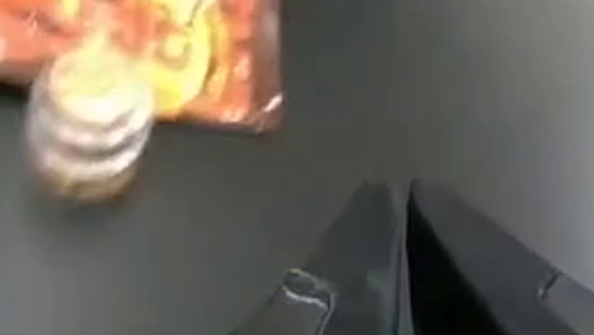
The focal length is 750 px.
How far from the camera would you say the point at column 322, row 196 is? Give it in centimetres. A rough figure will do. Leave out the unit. 32
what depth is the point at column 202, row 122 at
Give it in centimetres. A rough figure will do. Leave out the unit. 31
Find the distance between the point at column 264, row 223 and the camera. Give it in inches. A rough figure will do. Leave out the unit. 12
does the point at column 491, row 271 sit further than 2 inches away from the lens Yes
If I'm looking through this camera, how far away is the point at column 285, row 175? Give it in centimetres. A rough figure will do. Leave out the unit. 32
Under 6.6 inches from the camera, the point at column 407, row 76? No
